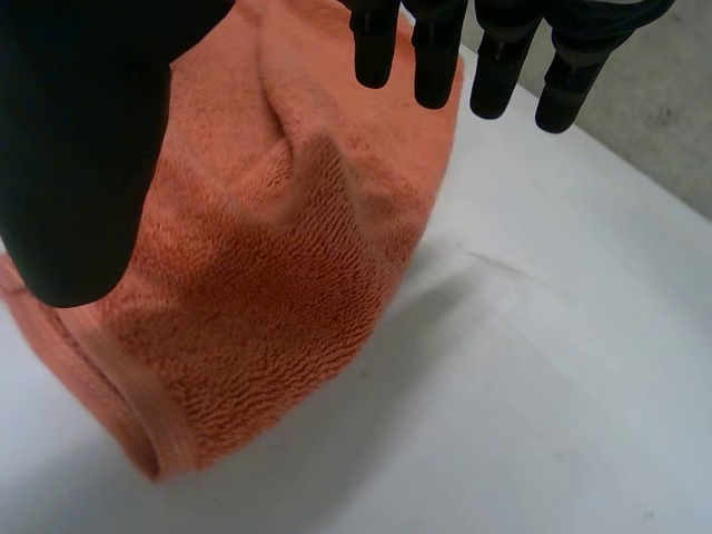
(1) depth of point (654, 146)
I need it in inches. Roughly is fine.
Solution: 24in
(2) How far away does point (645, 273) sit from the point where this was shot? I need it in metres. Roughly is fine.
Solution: 0.36m
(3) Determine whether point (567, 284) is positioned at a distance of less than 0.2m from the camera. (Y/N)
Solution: N
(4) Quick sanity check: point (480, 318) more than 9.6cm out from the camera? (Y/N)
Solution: Y
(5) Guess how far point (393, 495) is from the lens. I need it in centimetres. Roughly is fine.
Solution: 14cm
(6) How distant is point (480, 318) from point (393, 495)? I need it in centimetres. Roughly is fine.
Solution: 11cm
